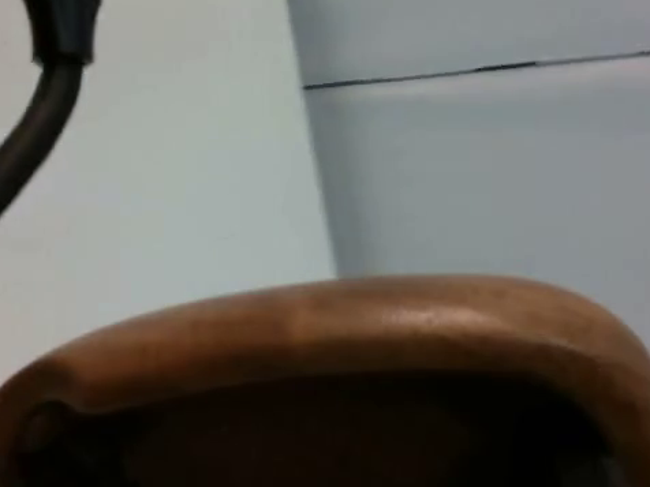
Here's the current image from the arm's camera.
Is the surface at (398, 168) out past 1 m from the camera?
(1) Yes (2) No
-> 2
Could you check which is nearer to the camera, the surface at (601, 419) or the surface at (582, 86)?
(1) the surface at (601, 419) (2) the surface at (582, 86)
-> 1
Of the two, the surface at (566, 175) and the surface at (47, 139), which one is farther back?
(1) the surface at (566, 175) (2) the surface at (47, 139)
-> 1
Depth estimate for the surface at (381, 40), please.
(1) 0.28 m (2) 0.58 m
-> 2
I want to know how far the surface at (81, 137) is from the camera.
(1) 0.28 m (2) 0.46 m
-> 2
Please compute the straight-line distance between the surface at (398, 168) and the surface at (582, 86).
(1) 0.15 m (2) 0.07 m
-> 1
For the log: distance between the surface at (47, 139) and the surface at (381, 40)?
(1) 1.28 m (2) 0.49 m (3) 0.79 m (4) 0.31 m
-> 2
